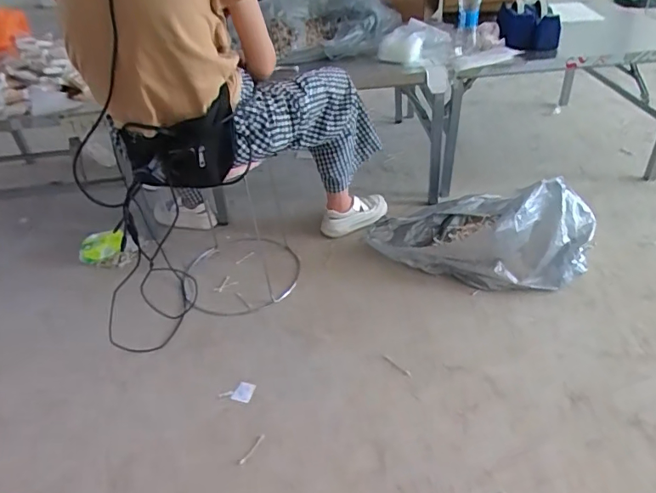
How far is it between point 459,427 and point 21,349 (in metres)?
1.122

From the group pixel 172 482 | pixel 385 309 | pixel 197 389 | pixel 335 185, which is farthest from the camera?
pixel 335 185

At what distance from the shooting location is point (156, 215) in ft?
5.254

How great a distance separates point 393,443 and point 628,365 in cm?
58.3

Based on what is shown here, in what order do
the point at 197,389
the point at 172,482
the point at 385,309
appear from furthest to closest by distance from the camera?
the point at 385,309 > the point at 197,389 > the point at 172,482

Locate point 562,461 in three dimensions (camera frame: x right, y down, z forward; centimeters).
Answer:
(44.9, 41.4, 93.0)

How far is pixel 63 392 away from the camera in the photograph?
3.751ft

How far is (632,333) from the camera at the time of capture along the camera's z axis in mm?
1177

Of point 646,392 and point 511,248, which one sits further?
point 511,248

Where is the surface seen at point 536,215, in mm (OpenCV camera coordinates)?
(538, -80, 1248)

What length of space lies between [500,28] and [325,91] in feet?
2.147

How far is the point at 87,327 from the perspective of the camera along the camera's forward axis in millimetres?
1298

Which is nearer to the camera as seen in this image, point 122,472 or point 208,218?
point 122,472

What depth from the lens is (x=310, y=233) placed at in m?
1.605

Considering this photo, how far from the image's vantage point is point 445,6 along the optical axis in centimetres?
168.8

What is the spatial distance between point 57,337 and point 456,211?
3.856 feet

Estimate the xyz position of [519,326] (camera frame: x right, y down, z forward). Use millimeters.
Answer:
(477, 200, 1206)

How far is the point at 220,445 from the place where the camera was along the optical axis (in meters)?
1.025

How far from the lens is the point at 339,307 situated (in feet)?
4.173

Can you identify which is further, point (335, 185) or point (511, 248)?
point (335, 185)

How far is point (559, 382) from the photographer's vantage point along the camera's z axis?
1.074 metres

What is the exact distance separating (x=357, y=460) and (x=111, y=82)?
876 mm

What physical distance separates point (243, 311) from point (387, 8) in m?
1.044
